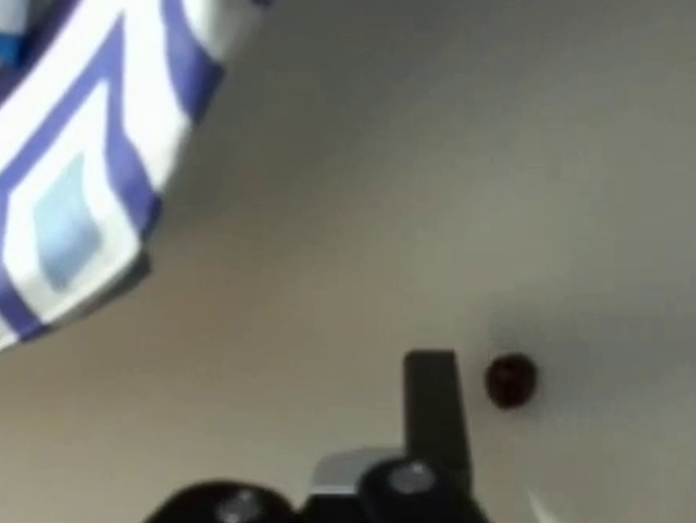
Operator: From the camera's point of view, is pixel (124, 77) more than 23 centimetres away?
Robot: no
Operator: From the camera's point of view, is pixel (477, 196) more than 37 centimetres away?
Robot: no
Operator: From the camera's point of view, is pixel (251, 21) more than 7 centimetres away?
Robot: yes
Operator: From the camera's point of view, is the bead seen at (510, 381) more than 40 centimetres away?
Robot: no
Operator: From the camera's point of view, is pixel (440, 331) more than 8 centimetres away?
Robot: yes
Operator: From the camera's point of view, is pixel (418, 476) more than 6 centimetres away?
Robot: yes
